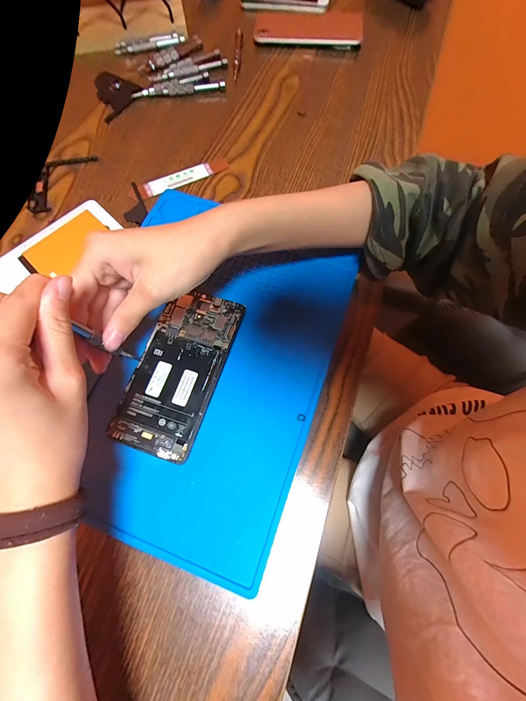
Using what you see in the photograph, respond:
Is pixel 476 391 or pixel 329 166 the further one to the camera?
pixel 476 391

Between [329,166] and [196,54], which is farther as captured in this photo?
[196,54]

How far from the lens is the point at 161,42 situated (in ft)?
1.377

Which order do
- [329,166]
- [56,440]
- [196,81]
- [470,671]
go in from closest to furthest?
[56,440], [470,671], [329,166], [196,81]

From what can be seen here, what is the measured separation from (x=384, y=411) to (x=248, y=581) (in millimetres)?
376

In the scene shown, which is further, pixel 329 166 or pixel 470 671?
pixel 329 166

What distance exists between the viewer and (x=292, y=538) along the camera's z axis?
0.767 ft

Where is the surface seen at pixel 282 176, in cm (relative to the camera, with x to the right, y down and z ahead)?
(2.3, -20.1, 34.1)

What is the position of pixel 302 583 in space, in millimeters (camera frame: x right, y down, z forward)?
(29, 173, 219)

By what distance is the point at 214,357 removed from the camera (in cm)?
26.3

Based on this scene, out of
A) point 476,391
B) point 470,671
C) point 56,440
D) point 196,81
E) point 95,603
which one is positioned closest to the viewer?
point 56,440

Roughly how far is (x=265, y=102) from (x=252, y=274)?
0.870ft

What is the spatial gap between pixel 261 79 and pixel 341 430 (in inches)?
18.40

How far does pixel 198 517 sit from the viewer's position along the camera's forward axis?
0.226 m

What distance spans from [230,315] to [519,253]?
0.773 ft

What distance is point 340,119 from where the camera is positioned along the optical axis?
37.3cm

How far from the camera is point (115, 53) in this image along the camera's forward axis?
42.4 centimetres

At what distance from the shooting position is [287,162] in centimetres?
35.0

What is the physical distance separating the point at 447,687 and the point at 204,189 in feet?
1.525

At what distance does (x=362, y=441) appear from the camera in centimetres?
59.2

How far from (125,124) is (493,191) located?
16.29 inches

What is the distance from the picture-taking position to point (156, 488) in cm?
23.2

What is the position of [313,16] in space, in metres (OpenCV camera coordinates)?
(0.075, -0.494, 0.435)
